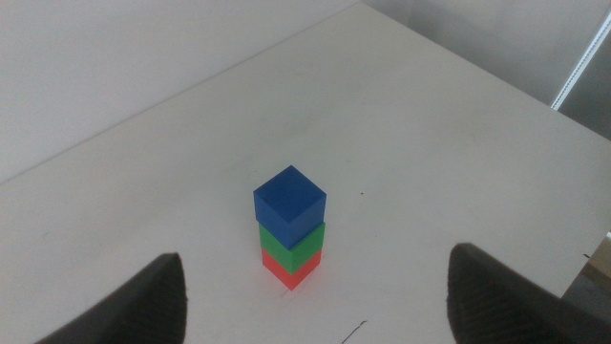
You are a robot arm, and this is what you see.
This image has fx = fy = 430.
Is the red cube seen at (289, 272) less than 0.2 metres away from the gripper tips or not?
No

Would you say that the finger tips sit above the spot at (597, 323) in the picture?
Yes

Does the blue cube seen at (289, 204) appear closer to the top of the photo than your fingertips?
Yes

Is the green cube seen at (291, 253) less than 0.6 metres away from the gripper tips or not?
Yes

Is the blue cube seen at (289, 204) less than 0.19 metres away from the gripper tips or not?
No

